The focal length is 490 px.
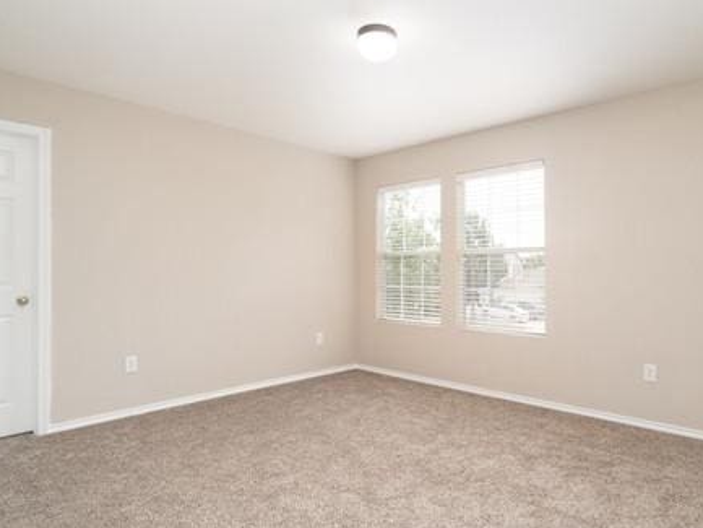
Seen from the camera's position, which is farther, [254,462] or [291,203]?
[291,203]

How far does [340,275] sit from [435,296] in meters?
1.20

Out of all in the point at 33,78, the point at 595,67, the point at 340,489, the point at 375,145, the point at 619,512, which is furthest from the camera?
the point at 375,145

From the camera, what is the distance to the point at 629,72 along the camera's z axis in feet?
10.2

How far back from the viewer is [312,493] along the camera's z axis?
101 inches

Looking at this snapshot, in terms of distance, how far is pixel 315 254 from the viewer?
5.38 meters

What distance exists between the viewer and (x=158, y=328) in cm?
423

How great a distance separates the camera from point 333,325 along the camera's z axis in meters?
5.52

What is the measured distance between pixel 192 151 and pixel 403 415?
2840mm

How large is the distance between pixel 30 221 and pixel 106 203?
498mm

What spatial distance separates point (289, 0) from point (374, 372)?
3879mm

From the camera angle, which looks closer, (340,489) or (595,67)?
(340,489)

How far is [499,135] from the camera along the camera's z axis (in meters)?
4.36

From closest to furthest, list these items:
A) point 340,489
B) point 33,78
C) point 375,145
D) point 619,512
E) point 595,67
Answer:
point 619,512 → point 340,489 → point 595,67 → point 33,78 → point 375,145

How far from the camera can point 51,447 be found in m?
3.35

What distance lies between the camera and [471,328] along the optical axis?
15.0 ft

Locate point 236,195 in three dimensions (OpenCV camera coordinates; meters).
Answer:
(-1.04, -0.63, 4.72)

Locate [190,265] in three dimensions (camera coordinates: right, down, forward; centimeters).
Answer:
(-136, 2, 441)

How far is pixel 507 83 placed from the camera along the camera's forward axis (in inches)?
134

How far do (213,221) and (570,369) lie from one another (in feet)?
10.8

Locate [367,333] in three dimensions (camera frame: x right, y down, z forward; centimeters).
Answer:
(20, 79, 563)

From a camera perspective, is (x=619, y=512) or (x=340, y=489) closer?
(x=619, y=512)

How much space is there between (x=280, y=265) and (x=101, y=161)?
180cm
